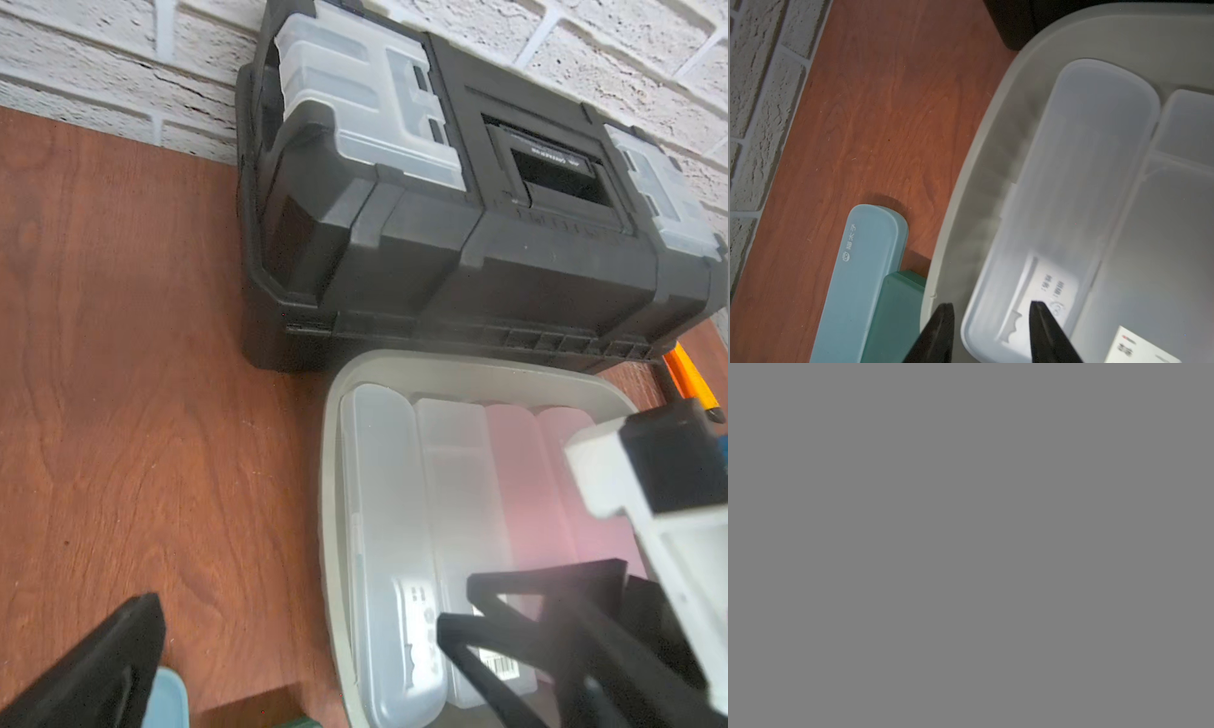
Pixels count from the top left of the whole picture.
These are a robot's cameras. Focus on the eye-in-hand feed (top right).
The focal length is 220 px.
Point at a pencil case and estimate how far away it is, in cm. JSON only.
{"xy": [1081, 176], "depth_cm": 15.6}
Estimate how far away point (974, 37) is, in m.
0.230
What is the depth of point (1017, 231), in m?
0.166
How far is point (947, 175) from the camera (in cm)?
22.3
